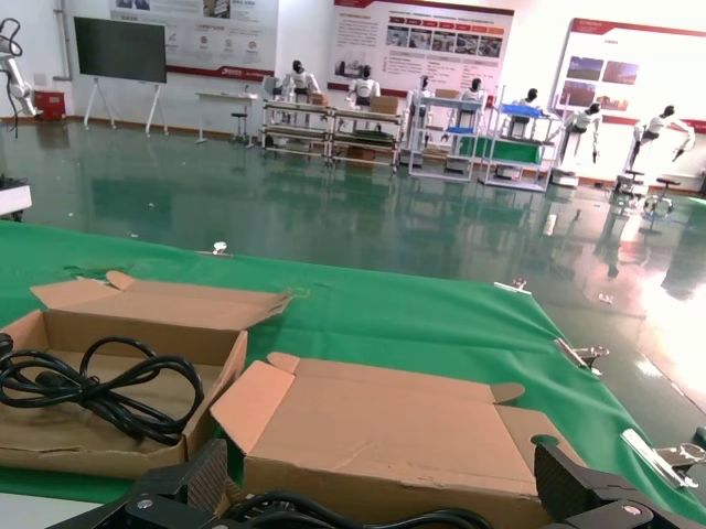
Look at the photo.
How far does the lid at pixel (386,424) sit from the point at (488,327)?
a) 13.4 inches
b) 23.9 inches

a

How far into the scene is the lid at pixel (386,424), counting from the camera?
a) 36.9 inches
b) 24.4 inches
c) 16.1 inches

c

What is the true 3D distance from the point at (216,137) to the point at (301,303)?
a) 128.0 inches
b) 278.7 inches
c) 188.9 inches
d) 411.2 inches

b

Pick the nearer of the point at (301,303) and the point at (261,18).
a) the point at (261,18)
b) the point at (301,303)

b

